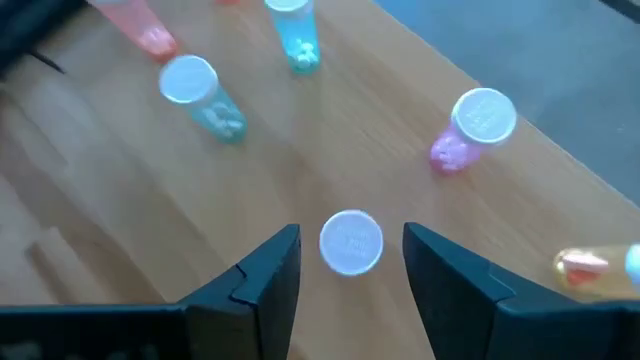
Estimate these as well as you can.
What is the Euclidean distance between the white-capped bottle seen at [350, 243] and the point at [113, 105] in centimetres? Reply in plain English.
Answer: From the white-capped bottle seen at [350, 243] to the point at [113, 105] it is 20.2cm.
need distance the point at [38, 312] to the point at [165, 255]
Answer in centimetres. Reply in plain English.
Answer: Measured in 3D, the distance from the point at [38, 312] to the point at [165, 255] is 35.3cm.
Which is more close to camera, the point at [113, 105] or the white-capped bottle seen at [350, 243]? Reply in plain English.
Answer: Between the point at [113, 105] and the white-capped bottle seen at [350, 243], the one closer to the camera is the white-capped bottle seen at [350, 243].
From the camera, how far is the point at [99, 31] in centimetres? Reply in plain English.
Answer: The point at [99, 31] appears at a camera distance of 24.2cm.
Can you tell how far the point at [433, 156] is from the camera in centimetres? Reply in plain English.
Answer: The distance from the camera to the point at [433, 156] is 19.8cm.
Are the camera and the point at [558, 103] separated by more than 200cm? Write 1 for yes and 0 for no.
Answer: 0
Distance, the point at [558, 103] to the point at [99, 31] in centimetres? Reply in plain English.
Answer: The Euclidean distance from the point at [558, 103] to the point at [99, 31] measures 133.4cm.
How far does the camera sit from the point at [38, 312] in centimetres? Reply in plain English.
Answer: The distance from the camera to the point at [38, 312] is 3.4cm.
